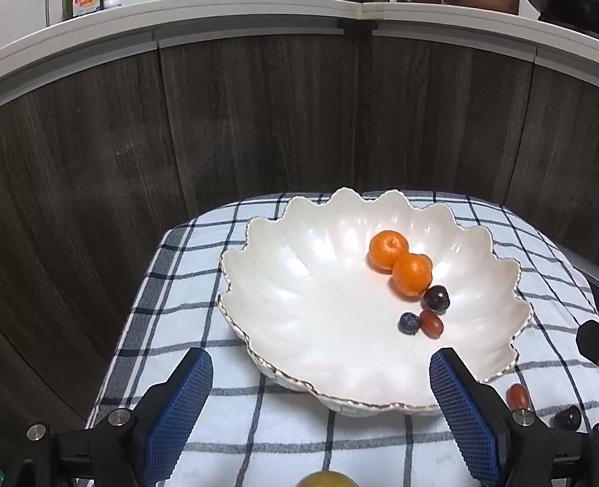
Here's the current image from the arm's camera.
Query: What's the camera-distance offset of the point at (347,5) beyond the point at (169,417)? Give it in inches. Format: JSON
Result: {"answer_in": 18.0}
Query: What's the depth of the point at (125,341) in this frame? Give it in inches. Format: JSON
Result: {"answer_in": 11.3}
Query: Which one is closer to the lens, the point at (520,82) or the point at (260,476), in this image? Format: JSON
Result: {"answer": "point at (260,476)"}
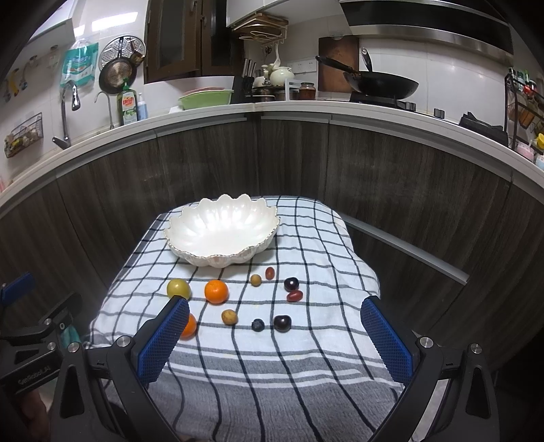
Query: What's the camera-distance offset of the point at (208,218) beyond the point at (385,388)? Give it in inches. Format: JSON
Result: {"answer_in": 15.1}
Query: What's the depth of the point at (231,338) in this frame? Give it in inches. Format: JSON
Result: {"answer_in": 11.9}
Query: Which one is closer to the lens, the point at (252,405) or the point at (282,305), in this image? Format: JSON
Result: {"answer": "point at (252,405)"}
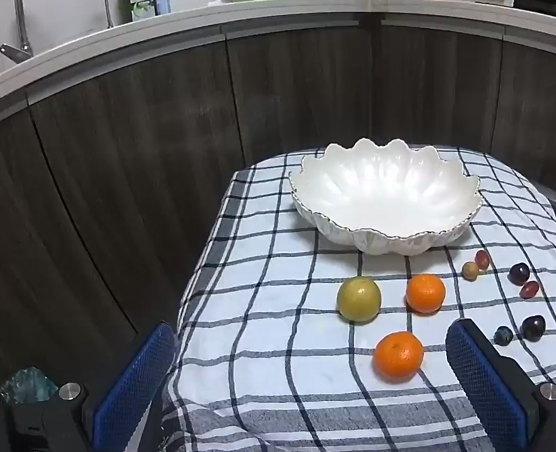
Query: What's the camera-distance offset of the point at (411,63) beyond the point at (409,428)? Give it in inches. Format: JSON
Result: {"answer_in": 19.8}
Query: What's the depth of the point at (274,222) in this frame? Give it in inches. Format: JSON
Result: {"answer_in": 20.1}
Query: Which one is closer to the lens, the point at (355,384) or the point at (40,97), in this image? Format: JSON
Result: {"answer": "point at (355,384)"}
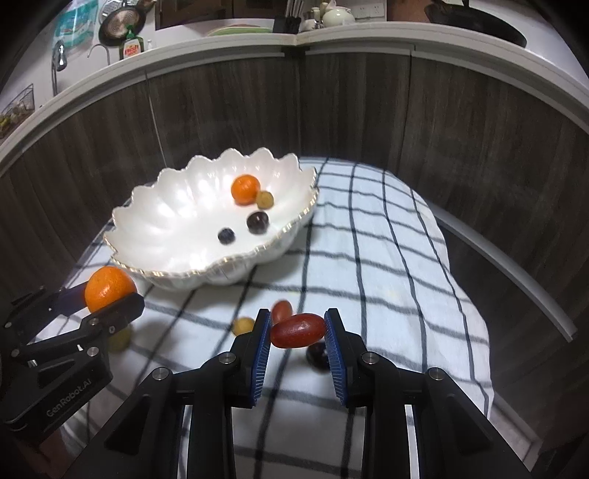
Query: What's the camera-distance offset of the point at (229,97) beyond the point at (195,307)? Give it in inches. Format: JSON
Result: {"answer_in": 10.9}
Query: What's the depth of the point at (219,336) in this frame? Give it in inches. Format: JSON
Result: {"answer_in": 7.6}
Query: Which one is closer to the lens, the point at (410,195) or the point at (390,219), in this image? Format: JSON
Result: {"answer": "point at (390,219)"}
